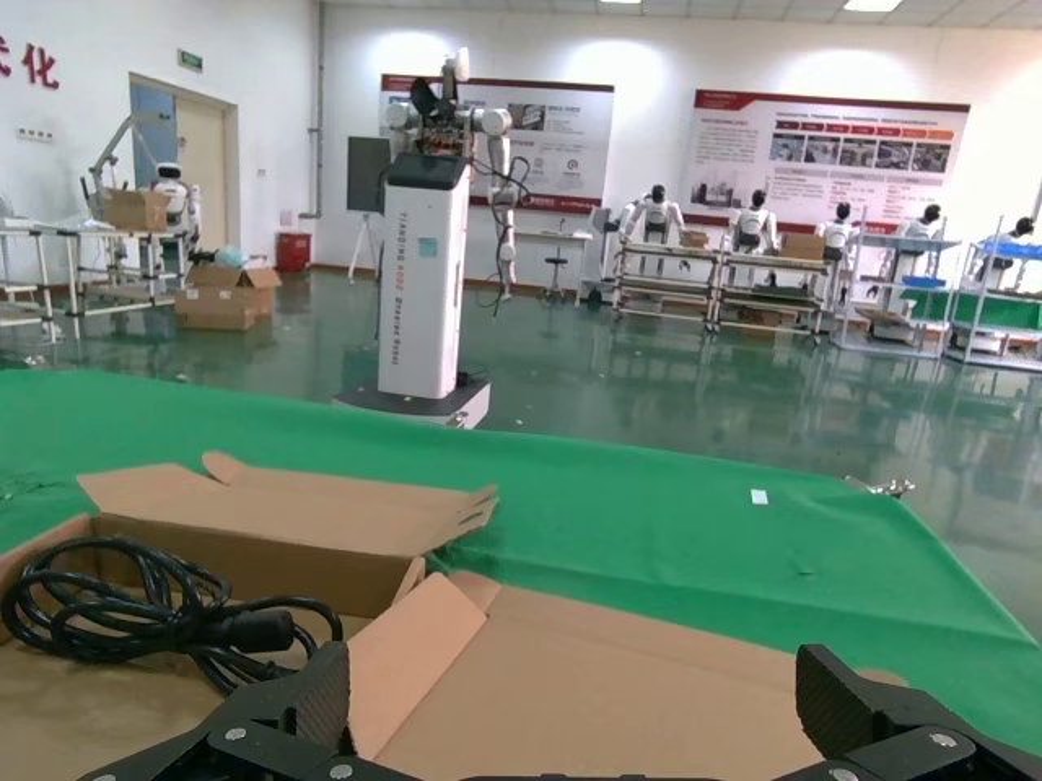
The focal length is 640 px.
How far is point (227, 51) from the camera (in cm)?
596.3
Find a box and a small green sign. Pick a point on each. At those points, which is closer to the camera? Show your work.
Box: at (132, 210), depth ≈ 467.4 cm
Small green sign: at (189, 61), depth ≈ 562.0 cm
Comparison: 467.4 < 562.0
Answer: box
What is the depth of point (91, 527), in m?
0.461
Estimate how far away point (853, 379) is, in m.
4.598
